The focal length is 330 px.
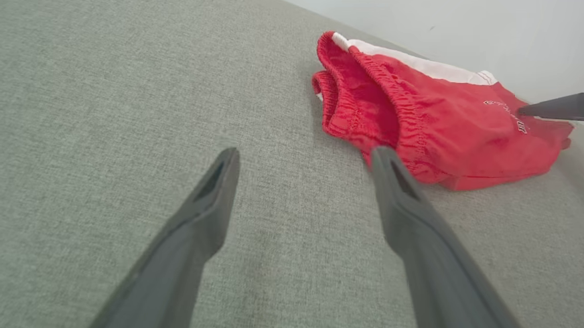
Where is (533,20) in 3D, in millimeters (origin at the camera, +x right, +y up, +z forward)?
(457, 271, 574)

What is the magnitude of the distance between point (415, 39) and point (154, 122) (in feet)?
1.871

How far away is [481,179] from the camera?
259 millimetres

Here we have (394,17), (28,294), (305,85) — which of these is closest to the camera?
(28,294)

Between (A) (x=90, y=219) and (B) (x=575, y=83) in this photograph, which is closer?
(A) (x=90, y=219)

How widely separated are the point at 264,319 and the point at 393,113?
16.8 centimetres

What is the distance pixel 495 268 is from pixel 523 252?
0.039 m

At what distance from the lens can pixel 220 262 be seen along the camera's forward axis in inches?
6.57

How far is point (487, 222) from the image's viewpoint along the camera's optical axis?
24.6 cm

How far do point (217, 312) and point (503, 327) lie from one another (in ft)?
0.421

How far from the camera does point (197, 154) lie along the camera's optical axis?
0.196 metres

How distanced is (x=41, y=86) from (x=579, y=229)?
436 mm

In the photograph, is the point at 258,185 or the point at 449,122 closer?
the point at 258,185

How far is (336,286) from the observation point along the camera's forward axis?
179 millimetres

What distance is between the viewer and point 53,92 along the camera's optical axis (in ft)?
0.629

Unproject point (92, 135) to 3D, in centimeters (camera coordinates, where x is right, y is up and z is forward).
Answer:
(-11.1, 1.6, 18.3)

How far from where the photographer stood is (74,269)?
0.480 feet

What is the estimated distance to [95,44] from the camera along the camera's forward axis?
225 mm

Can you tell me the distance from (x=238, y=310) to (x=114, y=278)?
0.058 meters

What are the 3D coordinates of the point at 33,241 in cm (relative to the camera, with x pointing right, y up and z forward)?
(-11.5, -3.5, 14.7)

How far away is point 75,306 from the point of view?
5.49 inches

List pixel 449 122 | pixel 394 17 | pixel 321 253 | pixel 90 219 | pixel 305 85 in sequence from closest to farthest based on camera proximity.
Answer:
1. pixel 90 219
2. pixel 321 253
3. pixel 449 122
4. pixel 305 85
5. pixel 394 17

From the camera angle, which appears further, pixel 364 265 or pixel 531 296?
pixel 531 296
